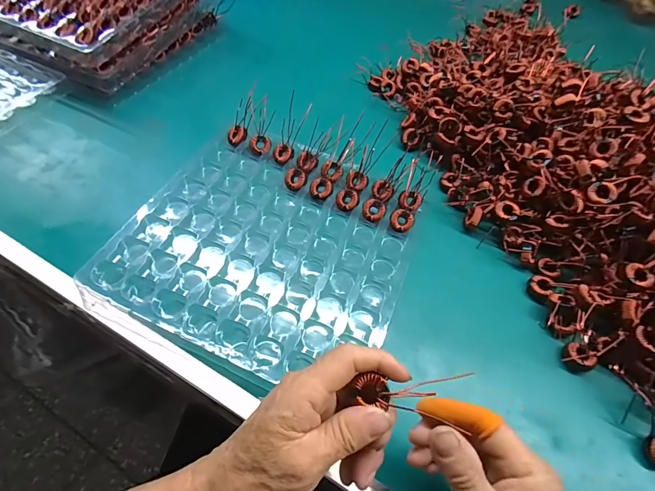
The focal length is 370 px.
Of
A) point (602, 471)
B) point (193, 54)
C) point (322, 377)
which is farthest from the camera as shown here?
point (193, 54)

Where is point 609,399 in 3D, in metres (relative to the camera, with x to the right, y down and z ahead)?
(0.258, 0.141, 0.354)

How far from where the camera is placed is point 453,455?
224 millimetres

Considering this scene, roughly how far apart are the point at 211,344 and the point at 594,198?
0.412 metres

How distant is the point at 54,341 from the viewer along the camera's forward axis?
0.606 metres

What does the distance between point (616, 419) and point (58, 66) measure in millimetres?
789

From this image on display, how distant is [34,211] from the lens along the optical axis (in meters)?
0.400

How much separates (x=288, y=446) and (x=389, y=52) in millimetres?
625

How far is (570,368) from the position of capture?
1.220 feet

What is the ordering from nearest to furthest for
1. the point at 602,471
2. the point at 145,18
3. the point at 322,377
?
the point at 322,377, the point at 602,471, the point at 145,18

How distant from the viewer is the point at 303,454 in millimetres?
207

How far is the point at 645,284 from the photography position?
364 mm

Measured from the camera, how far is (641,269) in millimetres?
371

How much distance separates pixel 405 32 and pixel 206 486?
2.381 ft

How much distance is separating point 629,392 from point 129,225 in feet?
1.652

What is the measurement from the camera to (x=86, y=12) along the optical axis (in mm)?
481

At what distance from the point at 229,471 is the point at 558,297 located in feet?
1.138

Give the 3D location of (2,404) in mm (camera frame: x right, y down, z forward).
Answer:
(-833, 406, 911)

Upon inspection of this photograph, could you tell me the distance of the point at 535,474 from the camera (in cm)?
22.5

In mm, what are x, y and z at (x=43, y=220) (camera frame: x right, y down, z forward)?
(-316, -28, 397)

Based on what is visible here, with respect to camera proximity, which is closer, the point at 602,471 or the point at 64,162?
the point at 602,471

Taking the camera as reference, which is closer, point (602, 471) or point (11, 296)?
point (602, 471)

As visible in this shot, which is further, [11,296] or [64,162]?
[11,296]
